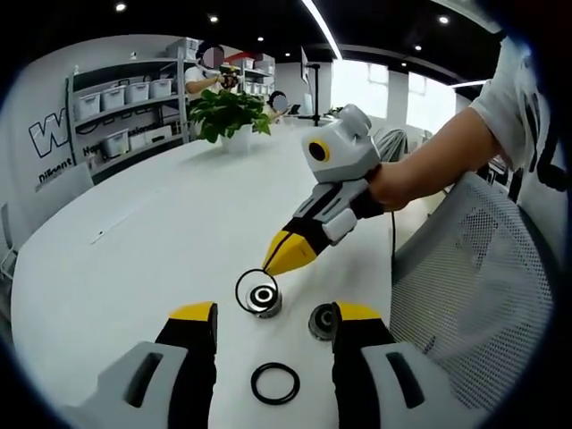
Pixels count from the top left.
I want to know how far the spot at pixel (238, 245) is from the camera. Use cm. Roughly 30.2 cm from the viewpoint.
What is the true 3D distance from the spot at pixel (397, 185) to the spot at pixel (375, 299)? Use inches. I'd say 5.8 in.
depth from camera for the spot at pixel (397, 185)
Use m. 0.189 m.
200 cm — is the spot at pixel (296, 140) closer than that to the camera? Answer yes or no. Yes.
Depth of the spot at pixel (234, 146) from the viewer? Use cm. About 77.1 cm.
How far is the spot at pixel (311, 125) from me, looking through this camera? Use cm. I'd say 176.7 cm.
